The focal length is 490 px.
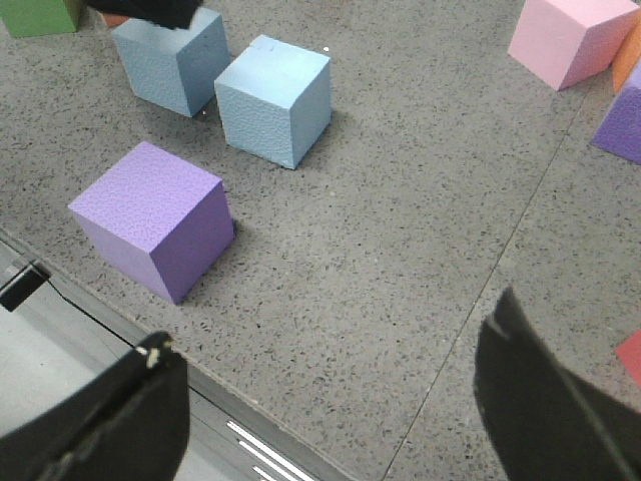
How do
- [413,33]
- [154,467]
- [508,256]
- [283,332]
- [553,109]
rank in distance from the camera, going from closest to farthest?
[154,467] → [283,332] → [508,256] → [553,109] → [413,33]

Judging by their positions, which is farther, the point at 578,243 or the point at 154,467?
the point at 578,243

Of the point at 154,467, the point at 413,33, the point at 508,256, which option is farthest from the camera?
the point at 413,33

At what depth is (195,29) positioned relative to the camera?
36.8 centimetres

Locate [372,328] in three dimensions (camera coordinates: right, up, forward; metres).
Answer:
(0.033, -0.059, 0.294)

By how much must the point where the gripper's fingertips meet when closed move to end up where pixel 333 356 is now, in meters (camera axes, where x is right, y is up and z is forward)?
(0.006, -0.041, 0.168)

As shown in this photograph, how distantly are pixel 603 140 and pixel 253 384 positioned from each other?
309 mm

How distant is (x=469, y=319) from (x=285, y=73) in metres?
0.20

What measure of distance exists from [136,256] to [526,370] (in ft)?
0.74

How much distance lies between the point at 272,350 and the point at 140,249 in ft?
0.31

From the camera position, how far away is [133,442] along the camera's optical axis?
3.50 inches

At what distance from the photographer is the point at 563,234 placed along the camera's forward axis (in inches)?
13.11

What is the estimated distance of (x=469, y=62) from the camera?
1.445 feet

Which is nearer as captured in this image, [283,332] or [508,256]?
[283,332]

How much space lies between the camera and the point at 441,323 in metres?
0.30

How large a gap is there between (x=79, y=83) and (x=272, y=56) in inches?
7.33

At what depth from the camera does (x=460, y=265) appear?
0.32 m

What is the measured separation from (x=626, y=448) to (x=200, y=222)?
246 millimetres

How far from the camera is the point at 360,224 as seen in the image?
1.108 feet

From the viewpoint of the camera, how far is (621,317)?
29.8 cm

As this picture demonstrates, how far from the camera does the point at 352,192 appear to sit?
0.35 metres

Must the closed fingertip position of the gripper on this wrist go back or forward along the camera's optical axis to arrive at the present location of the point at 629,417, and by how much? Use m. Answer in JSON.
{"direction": "back", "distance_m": 0.042}

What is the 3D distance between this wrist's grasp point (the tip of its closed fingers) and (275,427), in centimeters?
17.2

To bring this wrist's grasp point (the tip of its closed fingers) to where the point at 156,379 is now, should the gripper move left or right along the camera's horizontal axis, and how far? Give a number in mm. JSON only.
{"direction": "left", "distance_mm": 35}

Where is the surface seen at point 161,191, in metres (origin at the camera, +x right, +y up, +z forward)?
(-0.088, 0.021, 0.278)

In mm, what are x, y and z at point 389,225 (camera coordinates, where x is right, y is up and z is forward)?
(49, 2, 337)
